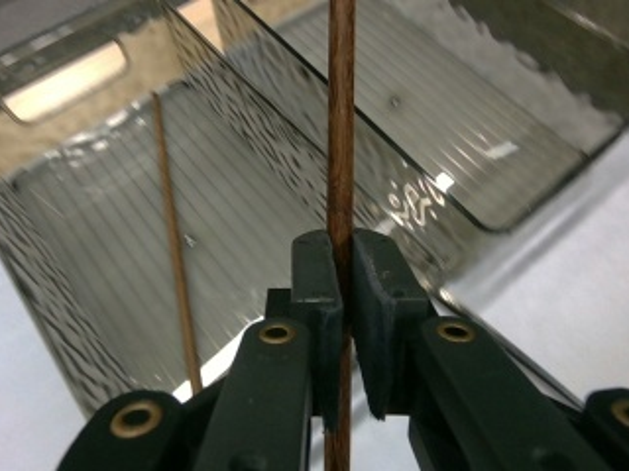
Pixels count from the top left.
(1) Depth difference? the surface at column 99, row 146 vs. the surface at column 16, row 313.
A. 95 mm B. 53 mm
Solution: B. 53 mm
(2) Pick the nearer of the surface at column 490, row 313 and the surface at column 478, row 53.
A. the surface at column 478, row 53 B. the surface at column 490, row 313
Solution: B. the surface at column 490, row 313
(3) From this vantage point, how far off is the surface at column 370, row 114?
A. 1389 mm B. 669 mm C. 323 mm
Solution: C. 323 mm
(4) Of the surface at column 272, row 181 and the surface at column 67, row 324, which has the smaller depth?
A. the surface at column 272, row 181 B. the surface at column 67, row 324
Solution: B. the surface at column 67, row 324
